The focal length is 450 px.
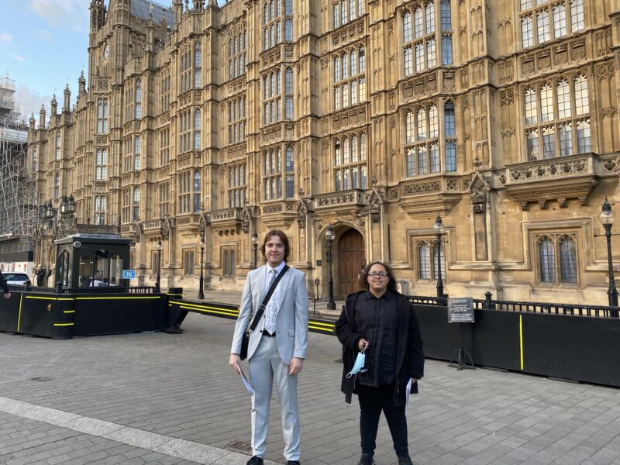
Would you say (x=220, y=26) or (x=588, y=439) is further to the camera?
(x=220, y=26)

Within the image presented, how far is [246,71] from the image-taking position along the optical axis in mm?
31203

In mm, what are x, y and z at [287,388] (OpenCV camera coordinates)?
(-210, 1483, 4273)

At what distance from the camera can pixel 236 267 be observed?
3108cm

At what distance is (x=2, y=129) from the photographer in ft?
212

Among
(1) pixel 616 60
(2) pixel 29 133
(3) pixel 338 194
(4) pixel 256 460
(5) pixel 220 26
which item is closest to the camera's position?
(4) pixel 256 460

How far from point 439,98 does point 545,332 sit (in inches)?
567

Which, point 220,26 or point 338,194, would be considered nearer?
point 338,194

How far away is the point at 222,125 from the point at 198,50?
6970 millimetres

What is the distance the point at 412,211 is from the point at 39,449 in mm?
18267

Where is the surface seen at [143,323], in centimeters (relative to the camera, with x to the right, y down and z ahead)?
(-528, 289, 1430)

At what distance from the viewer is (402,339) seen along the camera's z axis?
4.25 metres

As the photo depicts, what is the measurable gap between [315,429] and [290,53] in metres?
26.1

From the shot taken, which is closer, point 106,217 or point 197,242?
point 197,242

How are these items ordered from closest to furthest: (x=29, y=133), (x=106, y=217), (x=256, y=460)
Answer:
1. (x=256, y=460)
2. (x=106, y=217)
3. (x=29, y=133)

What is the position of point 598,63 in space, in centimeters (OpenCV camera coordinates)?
(1082, -632, 1688)

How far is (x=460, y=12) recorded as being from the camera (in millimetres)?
20344

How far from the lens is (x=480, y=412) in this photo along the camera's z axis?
6.36 meters

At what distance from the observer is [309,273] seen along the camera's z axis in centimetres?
2572

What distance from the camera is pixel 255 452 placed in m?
4.24

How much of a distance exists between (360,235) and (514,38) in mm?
11857

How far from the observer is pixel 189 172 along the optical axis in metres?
35.6

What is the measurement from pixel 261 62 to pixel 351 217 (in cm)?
1293
